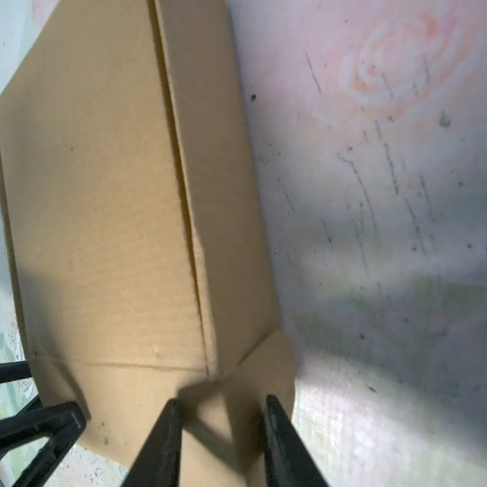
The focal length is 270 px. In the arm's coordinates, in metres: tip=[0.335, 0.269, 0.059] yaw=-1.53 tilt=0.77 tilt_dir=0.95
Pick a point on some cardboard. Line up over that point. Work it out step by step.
Cardboard: pixel (148, 313)
Where the gripper would land: (215, 412)
Offset right in the picture ≈ -0.028 m
Offset up in the picture ≈ 0.029 m
Picture right, in the arm's axes = (cos(yaw), sin(yaw)) = (cos(-1.53), sin(-1.53)) = (0.041, -0.999)
Picture up, in the arm's axes = (-sin(yaw), cos(yaw)) = (0.999, 0.041)
Move = offset right × picture right + offset up × picture up = -0.028 × (0.041, -0.999) + 0.029 × (0.999, 0.041) = (0.028, 0.029) m
New position = tip + move = (0.335, 0.269) + (0.028, 0.029) = (0.363, 0.298) m
Length of the move = √(0.028² + 0.029²) = 0.040 m
Lined up before moving (within 0.02 m)? 0.040 ≥ 0.02, so no
